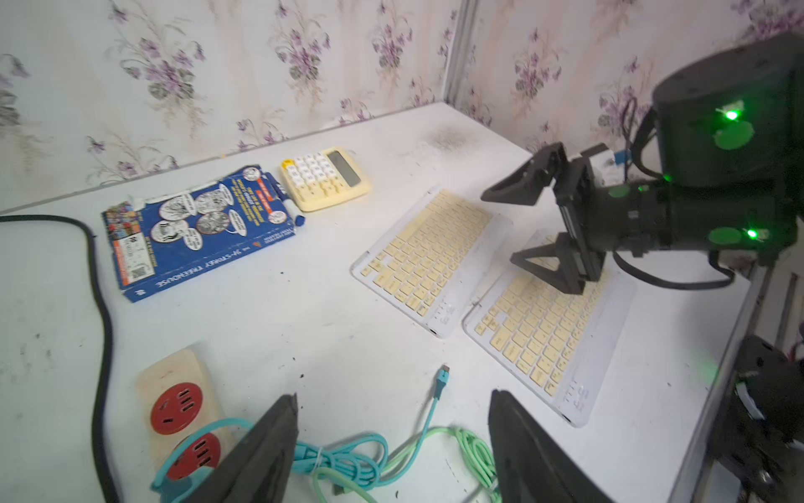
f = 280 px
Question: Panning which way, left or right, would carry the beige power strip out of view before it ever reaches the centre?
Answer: Right.

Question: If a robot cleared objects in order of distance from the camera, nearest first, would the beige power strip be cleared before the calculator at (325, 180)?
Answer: Yes.

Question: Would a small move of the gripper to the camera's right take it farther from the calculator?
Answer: Yes.

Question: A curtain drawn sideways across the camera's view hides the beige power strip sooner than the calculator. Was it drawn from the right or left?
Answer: Left.

